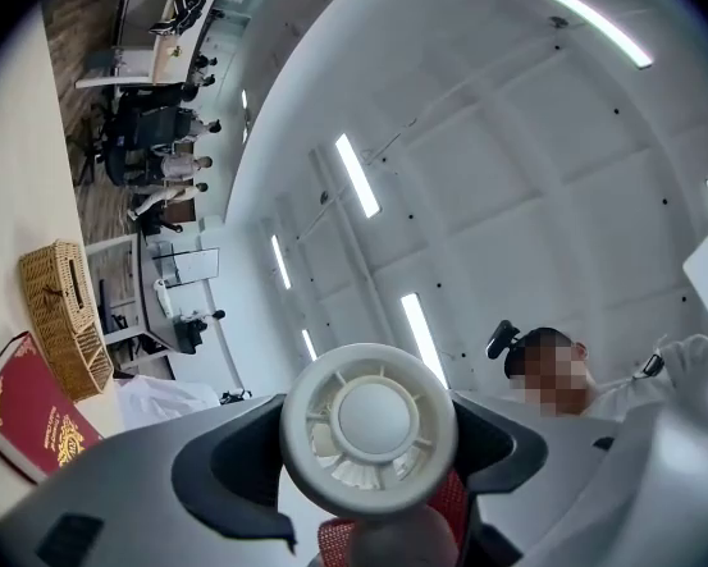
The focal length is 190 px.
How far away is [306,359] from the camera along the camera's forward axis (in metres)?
4.92

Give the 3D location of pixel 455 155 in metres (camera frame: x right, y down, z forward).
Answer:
(1.322, -1.749, 2.183)

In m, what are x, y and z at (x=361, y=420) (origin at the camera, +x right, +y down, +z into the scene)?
(0.003, 0.063, 0.077)

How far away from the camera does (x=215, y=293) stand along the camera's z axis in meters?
4.18

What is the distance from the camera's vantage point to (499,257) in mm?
2047

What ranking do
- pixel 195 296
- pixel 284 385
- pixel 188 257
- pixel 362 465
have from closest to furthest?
pixel 362 465 < pixel 188 257 < pixel 195 296 < pixel 284 385

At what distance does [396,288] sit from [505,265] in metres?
1.67

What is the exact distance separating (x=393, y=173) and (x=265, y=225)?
4014 mm

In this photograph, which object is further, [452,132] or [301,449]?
[452,132]

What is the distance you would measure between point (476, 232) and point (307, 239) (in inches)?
137.15

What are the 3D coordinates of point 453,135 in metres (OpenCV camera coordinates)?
(1.310, -2.046, 2.115)

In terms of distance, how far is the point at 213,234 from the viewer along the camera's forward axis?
449.6 centimetres

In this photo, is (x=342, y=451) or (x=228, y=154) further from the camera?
(x=228, y=154)

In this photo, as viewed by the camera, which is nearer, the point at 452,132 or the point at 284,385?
the point at 452,132

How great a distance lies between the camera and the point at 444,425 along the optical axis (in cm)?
7.4

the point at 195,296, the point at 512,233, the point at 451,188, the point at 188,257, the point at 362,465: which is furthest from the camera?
the point at 195,296

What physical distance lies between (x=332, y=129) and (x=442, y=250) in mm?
3065

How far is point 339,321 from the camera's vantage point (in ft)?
13.66

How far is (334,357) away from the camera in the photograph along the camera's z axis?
9.4cm

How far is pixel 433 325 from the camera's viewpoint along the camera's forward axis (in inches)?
110.38

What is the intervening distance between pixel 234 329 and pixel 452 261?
15.704 ft

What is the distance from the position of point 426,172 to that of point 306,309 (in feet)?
12.12

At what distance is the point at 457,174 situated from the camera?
222.0 centimetres
